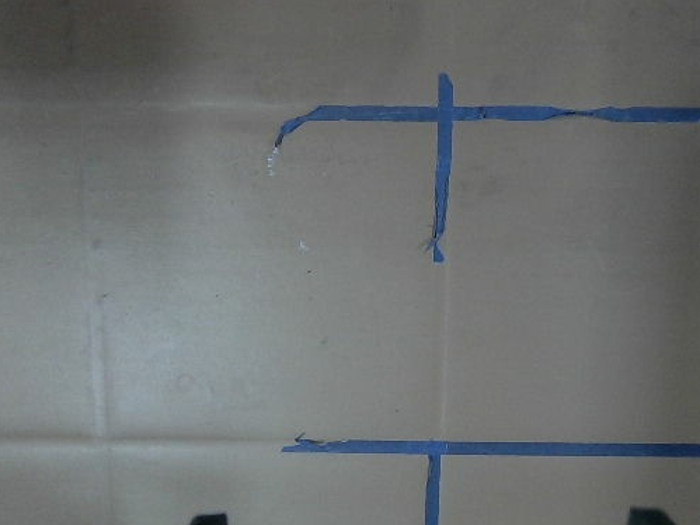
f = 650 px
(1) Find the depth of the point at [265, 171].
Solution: 45.7 cm or so.
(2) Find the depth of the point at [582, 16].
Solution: 43.5 cm or so.
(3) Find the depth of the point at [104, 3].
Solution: 45.0 cm or so.
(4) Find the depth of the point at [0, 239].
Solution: 47.2 cm or so.
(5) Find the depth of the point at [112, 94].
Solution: 45.6 cm or so.
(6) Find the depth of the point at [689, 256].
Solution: 44.9 cm or so.
